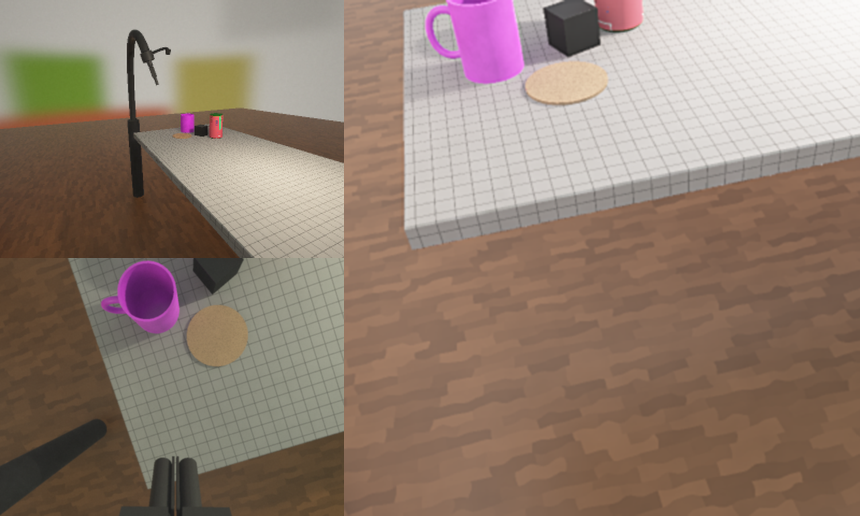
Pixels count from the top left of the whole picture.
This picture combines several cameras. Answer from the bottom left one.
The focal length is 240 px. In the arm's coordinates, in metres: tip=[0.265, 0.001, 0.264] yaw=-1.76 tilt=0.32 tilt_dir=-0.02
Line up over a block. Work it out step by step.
Block: pixel (215, 271)
Going straight down, the gripper lands at: (184, 405)
Gap right in the image ≈ 0.047 m
Gap up in the image ≈ 0.207 m
Image right, in the arm's axes = (cos(yaw), sin(yaw)) = (cos(-1.76), sin(-1.76)) = (-0.188, -0.982)
Image up, in the arm's axes = (-sin(yaw), cos(yaw)) = (0.982, -0.188)
Move = gap right * image right + gap up * image up = 0.047 * (-0.188, -0.982) + 0.207 * (0.982, -0.188) = (0.194, -0.085) m
Goal = tip + move = (0.265, 0.001) + (0.194, -0.085) = (0.459, -0.084) m
Length of the move = sqrt(0.194^2 + (-0.085)^2) = 0.212 m
Lined up before moving (within 0.02 m)? 0.212 >= 0.02, so no
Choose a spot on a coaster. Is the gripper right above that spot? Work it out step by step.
Coaster: pixel (217, 335)
Going straight down, the gripper lands at: (184, 405)
Gap right in the image ≈ 0.055 m
Gap up in the image ≈ 0.121 m
Image right, in the arm's axes = (cos(yaw), sin(yaw)) = (cos(-1.76), sin(-1.76)) = (-0.188, -0.982)
Image up, in the arm's axes = (-sin(yaw), cos(yaw)) = (0.982, -0.188)
Move = gap right * image right + gap up * image up = 0.055 * (-0.188, -0.982) + 0.121 * (0.982, -0.188) = (0.108, -0.077) m
Goal = tip + move = (0.265, 0.001) + (0.108, -0.077) = (0.373, -0.076) m
Length of the move = sqrt(0.108^2 + (-0.077)^2) = 0.133 m
Lined up (within 0.02 m)? 0.133 >= 0.02, so no
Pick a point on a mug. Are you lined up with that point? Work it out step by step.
Mug: pixel (146, 297)
Going straight down, the gripper lands at: (184, 405)
Gap right in the image ≈ -0.064 m
Gap up in the image ≈ 0.186 m
Image right, in the arm's axes = (cos(yaw), sin(yaw)) = (cos(-1.76), sin(-1.76)) = (-0.188, -0.982)
Image up, in the arm's axes = (-sin(yaw), cos(yaw)) = (0.982, -0.188)
Move = gap right * image right + gap up * image up = -0.064 * (-0.188, -0.982) + 0.186 * (0.982, -0.188) = (0.195, 0.028) m
Goal = tip + move = (0.265, 0.001) + (0.195, 0.028) = (0.460, 0.029) m
Length of the move = sqrt(0.195^2 + 0.028^2) = 0.197 m
Lined up (within 0.02 m)? 0.197 >= 0.02, so no
